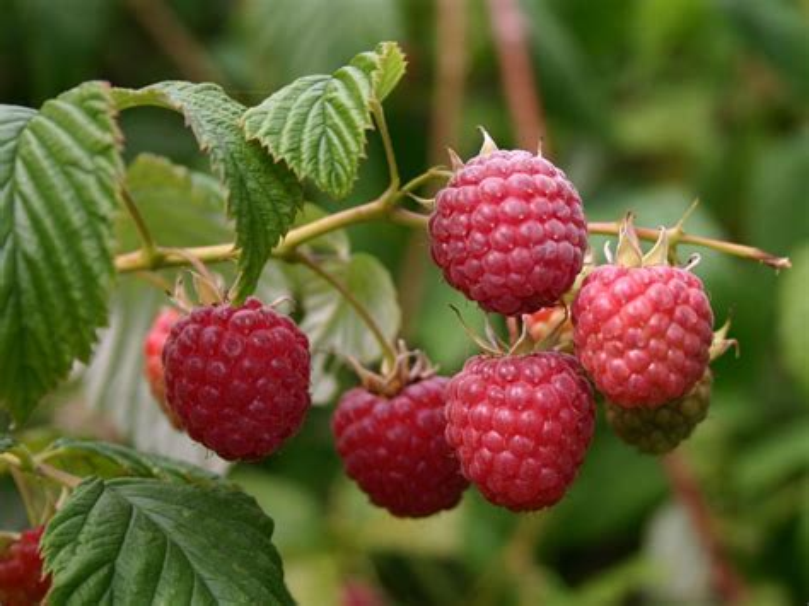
How wide is the red raspberry at (509, 233) where the fingers would close on it in cm? Tell me briefly. Somewhere near 2.0 cm.
